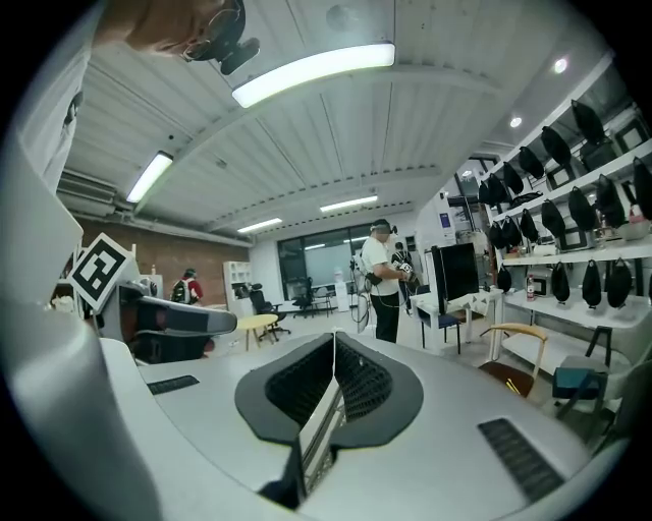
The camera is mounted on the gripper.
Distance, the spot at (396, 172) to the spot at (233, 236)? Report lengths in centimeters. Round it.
I'd say 480cm.

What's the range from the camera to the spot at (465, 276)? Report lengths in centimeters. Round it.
Estimated at 109cm.

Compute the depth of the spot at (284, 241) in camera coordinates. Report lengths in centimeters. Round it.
Approximately 504cm.

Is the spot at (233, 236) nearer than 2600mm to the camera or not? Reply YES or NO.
NO

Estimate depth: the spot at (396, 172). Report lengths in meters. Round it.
Approximately 2.59m.

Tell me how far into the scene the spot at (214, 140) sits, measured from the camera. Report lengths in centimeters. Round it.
It's about 115cm away.

